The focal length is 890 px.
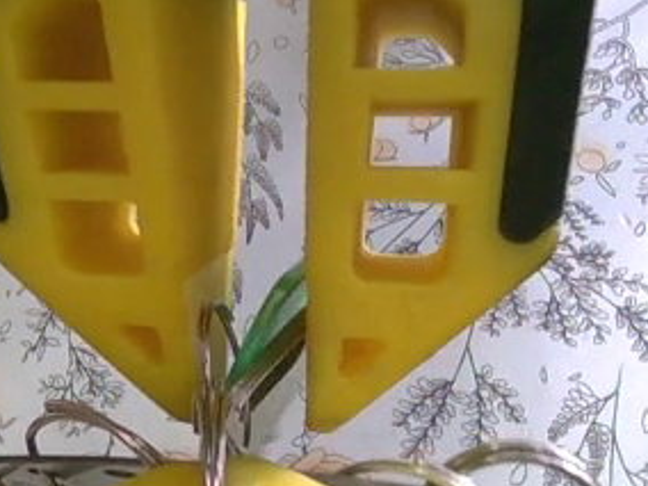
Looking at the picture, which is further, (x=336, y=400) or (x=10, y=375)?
(x=10, y=375)

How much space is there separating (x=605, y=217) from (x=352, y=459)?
4.27 inches

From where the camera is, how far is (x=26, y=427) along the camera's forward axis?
0.815ft

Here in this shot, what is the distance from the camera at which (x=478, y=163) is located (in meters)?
0.090

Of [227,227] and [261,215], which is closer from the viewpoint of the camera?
[227,227]

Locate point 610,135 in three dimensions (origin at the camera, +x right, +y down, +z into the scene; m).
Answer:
(0.091, -0.035, 0.299)

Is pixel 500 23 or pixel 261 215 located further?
pixel 261 215

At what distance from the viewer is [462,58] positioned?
0.086 metres

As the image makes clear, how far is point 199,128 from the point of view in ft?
0.349

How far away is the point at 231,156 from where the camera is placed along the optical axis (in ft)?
0.410

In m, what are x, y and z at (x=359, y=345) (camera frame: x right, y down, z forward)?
(0.004, 0.012, 0.104)

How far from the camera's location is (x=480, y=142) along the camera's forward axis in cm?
8.9

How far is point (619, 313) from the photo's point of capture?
10.37 inches

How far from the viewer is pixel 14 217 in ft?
0.319

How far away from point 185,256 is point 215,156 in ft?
0.067

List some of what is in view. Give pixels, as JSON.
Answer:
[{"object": "green key", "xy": [265, 320]}, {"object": "thin metal keyring", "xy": [213, 398]}]

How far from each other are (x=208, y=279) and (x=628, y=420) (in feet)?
0.554
